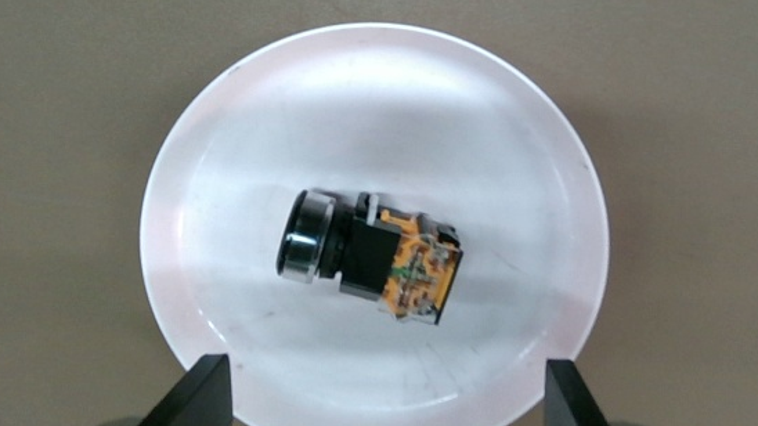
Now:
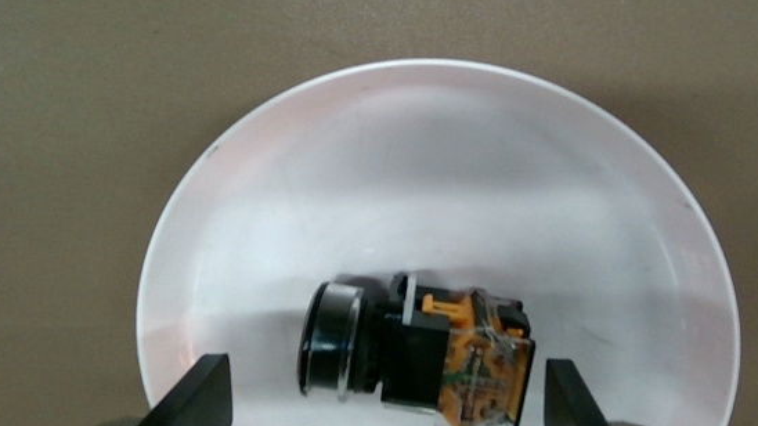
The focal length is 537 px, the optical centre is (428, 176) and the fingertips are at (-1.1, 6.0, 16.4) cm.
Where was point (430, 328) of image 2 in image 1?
[387, 230]
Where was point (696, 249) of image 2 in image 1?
[587, 202]
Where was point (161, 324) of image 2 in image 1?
[162, 209]
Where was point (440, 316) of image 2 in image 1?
[394, 224]
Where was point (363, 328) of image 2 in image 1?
[333, 227]
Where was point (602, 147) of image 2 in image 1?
[532, 116]
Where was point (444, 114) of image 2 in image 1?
[418, 72]
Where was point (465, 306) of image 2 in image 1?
[412, 222]
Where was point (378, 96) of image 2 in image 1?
[370, 49]
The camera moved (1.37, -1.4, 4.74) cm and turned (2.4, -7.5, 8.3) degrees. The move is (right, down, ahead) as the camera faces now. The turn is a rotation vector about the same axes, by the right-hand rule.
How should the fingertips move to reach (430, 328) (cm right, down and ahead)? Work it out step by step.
Same point in image 1: (387, 230)
Lens distortion: small
Without the rotation = (387, 230) rotated by (-2.4, 7.5, -8.3) degrees = (467, 253)
Disparity in y = 253 − 328 = -75 px
Pixels from centre = 253 − 176 = 77 px
Depth = (focal length × move down − pixels from centre × move ahead) ÷ disparity = (537 × (-1.4) − 77 × 4.74) ÷ (-75) = (-751.8 − 364.98) ÷ (-75) = -1116.78 ÷ (-75) = 14.9 cm
Right of the camera = (x − centre x) × depth ÷ focal length = (430 − 428) × 14.9 ÷ 537 = 0.1 cm
Down from the camera = (y − centre y) × depth ÷ focal length = (328 − 176) × 14.9 ÷ 537 = 4.2 cm
Offset = (right, down, depth) − fingertips = (0.1, 4.2, 14.9) − (-1.1, 6.0, 16.4) = (1.2, -1.8, -1.5) cm
Between the fingers? no
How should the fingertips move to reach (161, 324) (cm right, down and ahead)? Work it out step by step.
Same point in image 1: (162, 209)
Lens distortion: small
Without the rotation = (162, 209) rotated by (-2.4, 7.5, -8.3) degrees = (252, 261)
Disparity in x = 252 − 161 = 91 px
Pixels from centre = 252 − 428 = -176 px
Depth = (focal length × move right − pixels from centre × move ahead) ÷ disparity = (537 × 1.37 − (-176) × 4.74) ÷ 91 = (735.69 − (-834.24)) ÷ 91 = 1569.93 ÷ 91 = 17.3 cm
Right of the camera = (x − centre x) × depth ÷ focal length = (161 − 428) × 17.3 ÷ 537 = -8.6 cm
Down from the camera = (y − centre y) × depth ÷ focal length = (324 − 176) × 17.3 ÷ 537 = 4.8 cm
Offset = (right, down, depth) − fingertips = (-8.6, 4.8, 17.3) − (-1.1, 6.0, 16.4) = (-7.5, -1.2, 0.9) cm
Between the fingers? no
